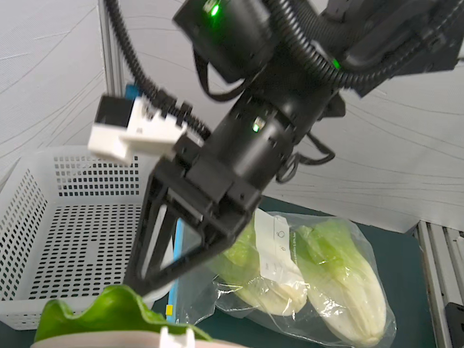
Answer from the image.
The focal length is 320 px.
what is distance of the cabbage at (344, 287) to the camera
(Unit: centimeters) 43 cm
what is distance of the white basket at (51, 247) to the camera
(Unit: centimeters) 57 cm
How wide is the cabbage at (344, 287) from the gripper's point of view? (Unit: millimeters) 100 mm
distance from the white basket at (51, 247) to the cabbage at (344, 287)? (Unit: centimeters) 47 cm
